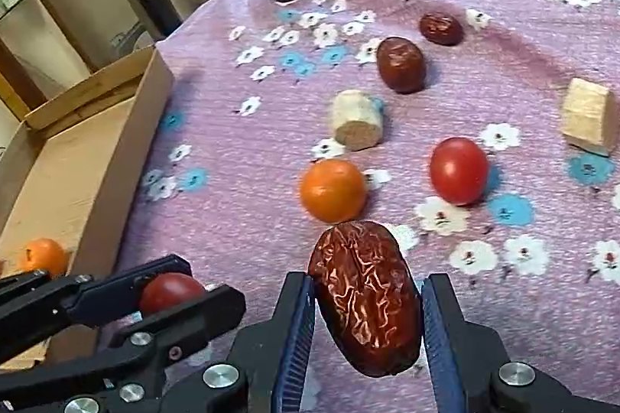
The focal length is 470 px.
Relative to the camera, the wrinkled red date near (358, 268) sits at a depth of 12 cm.
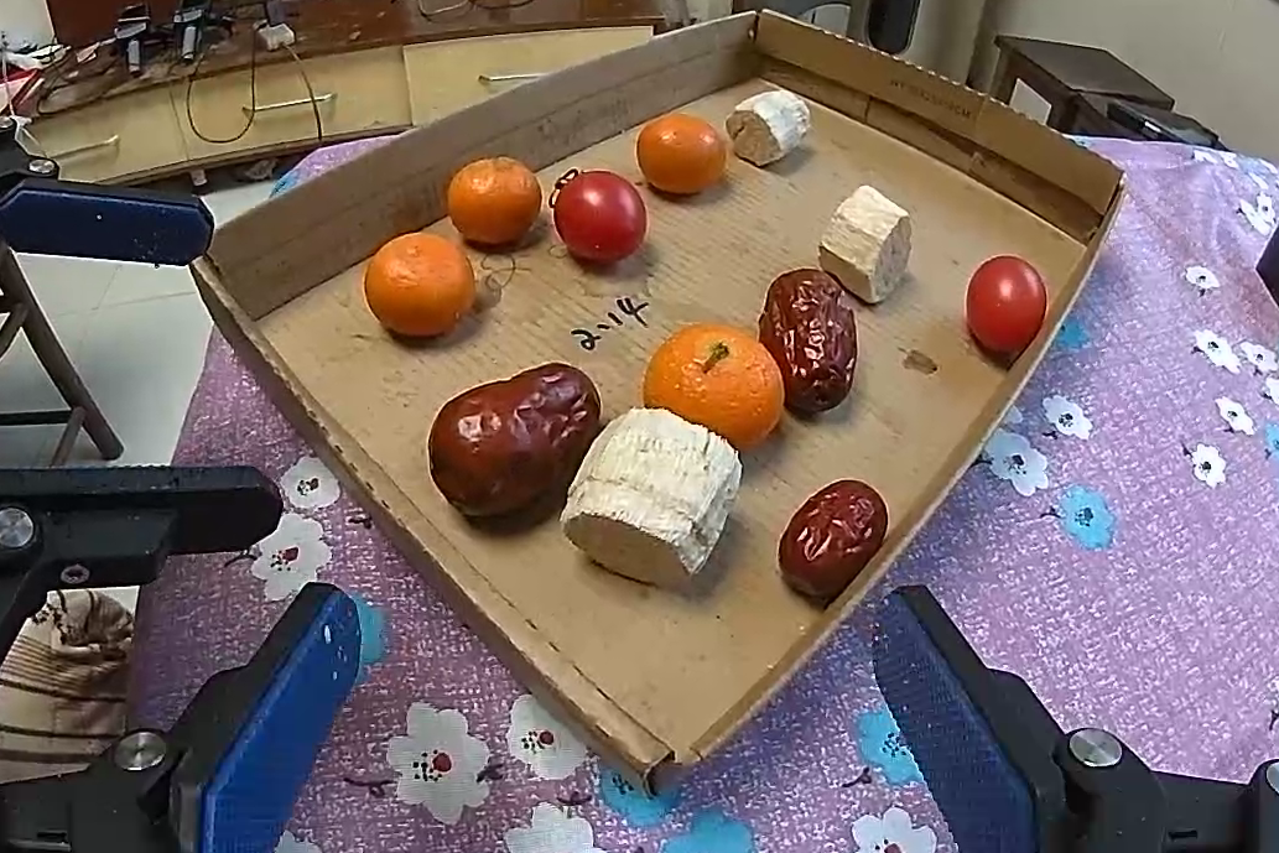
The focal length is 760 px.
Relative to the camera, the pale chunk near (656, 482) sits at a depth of 16 cm.
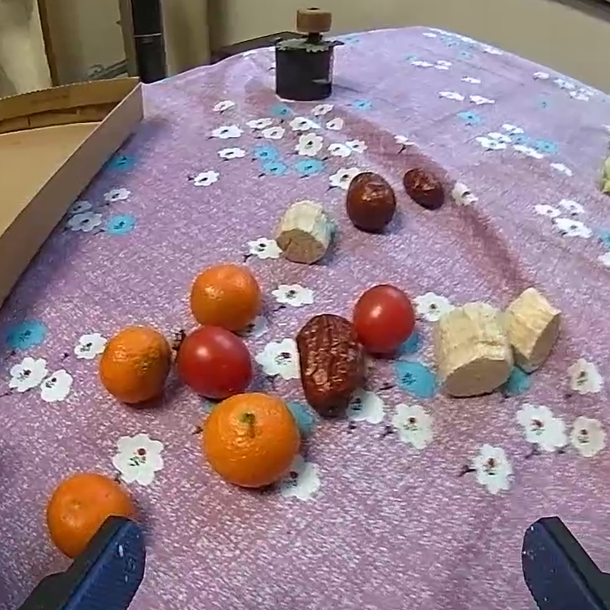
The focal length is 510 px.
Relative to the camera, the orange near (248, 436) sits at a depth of 18 cm.
